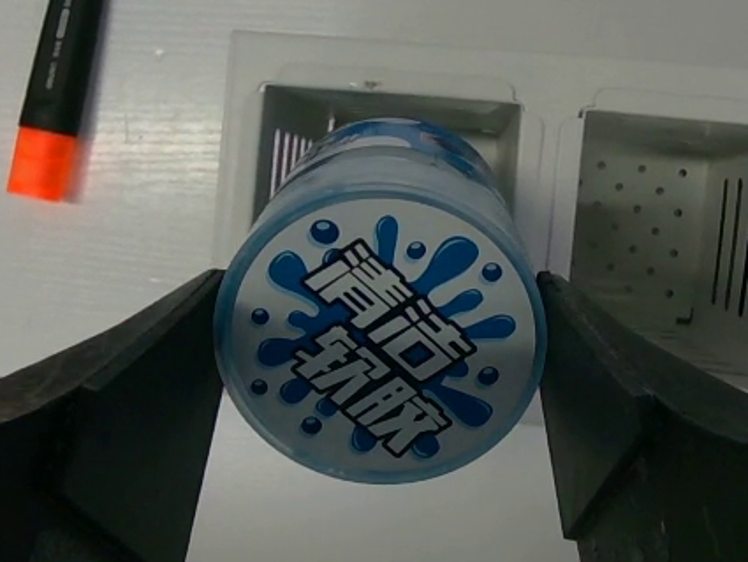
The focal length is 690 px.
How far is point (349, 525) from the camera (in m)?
0.33
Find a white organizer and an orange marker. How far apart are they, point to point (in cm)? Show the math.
White organizer: pixel (645, 171), depth ≈ 29.4 cm
Orange marker: pixel (53, 99), depth ≈ 31.8 cm
Offset in the image plane ≈ 26.7 cm
Depth offset = 31.8 − 29.4 = 2.4 cm
Distance = √(offset in the image plane² + depth offset²) = √(26.7² + 2.4²) = 26.8 cm
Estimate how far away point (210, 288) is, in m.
0.13
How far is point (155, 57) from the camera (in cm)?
33.0
